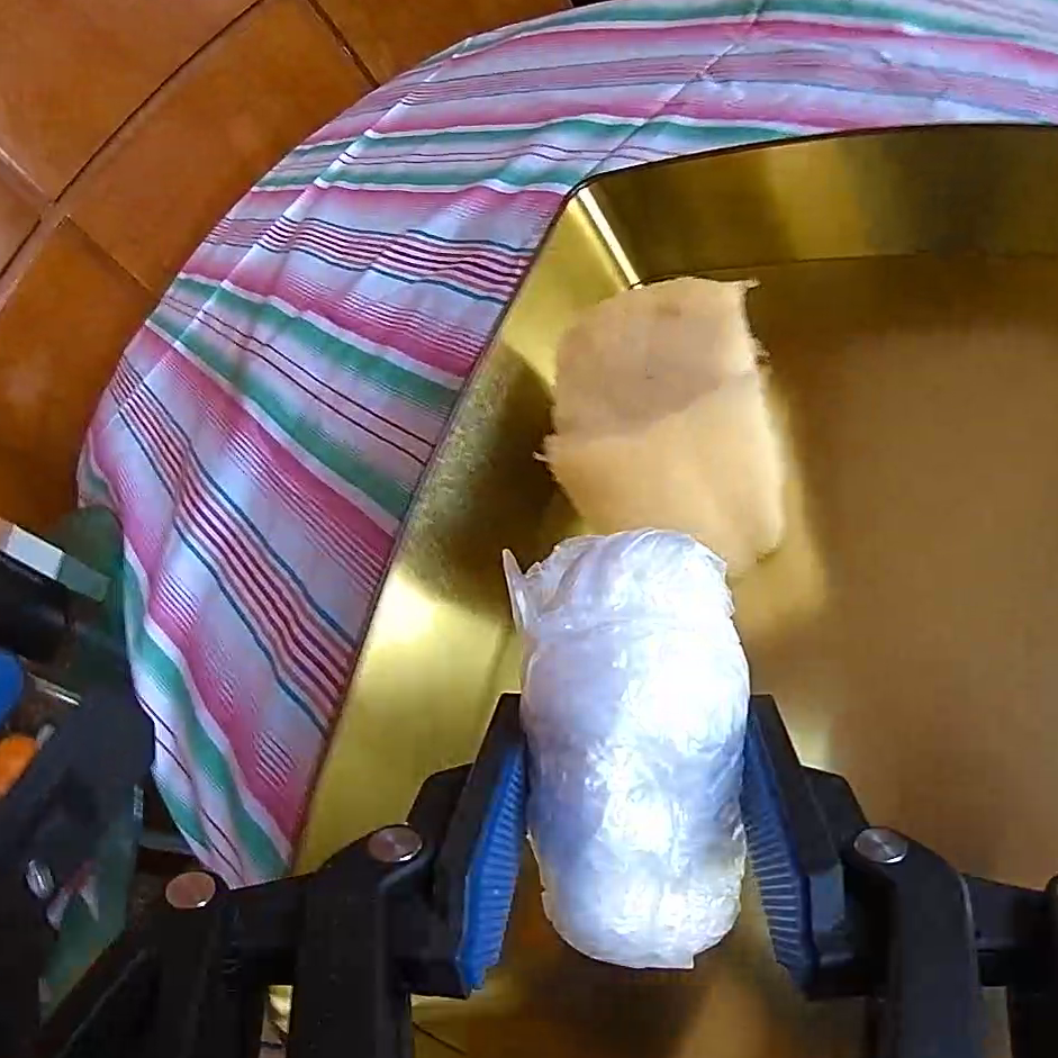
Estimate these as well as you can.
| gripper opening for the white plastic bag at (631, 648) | 3.2 cm. |
